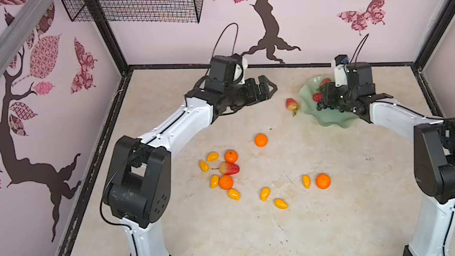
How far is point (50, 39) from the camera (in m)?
0.841
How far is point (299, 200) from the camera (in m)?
0.898
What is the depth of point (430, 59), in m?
1.218
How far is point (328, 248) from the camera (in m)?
0.820
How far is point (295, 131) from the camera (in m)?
1.053
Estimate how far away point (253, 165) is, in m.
0.966
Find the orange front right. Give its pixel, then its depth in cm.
(322, 180), 91.3 cm
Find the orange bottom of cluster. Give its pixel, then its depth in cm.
(226, 182), 90.6 cm
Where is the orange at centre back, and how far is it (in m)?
(261, 140), 0.994 m
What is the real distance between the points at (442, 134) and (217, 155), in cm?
63.1
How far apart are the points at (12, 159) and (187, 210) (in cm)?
44.1
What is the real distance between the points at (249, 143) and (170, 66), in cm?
48.9
